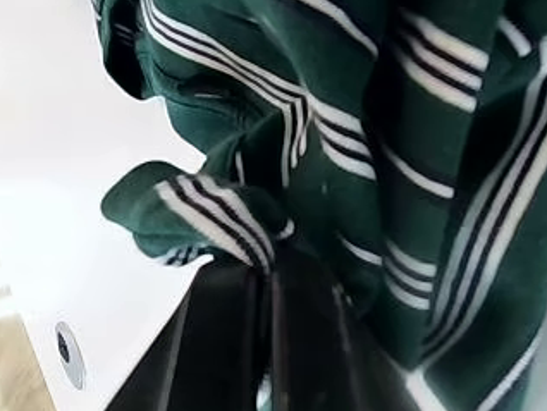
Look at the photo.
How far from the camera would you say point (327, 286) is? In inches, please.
I'd say 2.9 inches.
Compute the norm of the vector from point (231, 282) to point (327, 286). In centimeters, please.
They're about 1.4 centimeters apart.
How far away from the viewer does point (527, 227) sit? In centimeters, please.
Its depth is about 9.9 centimeters.
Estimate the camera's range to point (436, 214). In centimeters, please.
9.2 centimeters.
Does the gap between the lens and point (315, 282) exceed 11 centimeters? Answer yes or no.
No.
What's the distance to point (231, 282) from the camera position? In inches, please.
The camera is 3.0 inches from point (231, 282).
